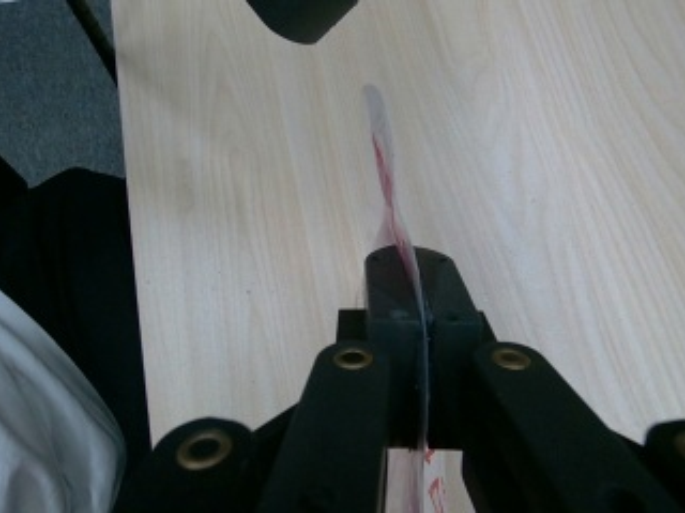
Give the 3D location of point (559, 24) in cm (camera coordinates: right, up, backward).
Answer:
(15.4, 16.5, -32.0)

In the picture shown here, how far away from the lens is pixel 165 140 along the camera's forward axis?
31.2cm

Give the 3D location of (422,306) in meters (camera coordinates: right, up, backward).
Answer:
(0.015, -0.009, -0.086)

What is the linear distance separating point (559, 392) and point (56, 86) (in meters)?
1.23

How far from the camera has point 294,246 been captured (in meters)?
0.29

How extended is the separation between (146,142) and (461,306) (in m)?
0.29

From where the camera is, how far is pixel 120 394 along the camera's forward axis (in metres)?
0.34

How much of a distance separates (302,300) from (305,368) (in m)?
0.04

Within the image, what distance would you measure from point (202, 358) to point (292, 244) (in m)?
0.09

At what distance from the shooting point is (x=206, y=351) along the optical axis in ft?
0.91

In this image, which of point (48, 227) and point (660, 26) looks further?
point (48, 227)

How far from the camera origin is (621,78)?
308mm

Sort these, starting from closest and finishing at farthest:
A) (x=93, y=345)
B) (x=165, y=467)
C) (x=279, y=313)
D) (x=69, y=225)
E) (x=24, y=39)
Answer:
(x=165, y=467)
(x=279, y=313)
(x=93, y=345)
(x=69, y=225)
(x=24, y=39)

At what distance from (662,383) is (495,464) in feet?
0.84

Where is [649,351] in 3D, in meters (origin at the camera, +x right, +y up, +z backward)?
(0.181, -0.056, -0.264)

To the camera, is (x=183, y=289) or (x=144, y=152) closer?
(x=183, y=289)

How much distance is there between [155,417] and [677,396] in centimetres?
29.9

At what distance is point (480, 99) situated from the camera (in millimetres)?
309

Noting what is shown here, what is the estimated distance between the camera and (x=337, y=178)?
29.9 centimetres

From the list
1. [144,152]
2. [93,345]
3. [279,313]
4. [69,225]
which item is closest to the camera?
[279,313]

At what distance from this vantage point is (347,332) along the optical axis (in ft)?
0.29

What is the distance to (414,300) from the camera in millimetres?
88

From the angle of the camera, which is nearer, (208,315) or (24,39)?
(208,315)
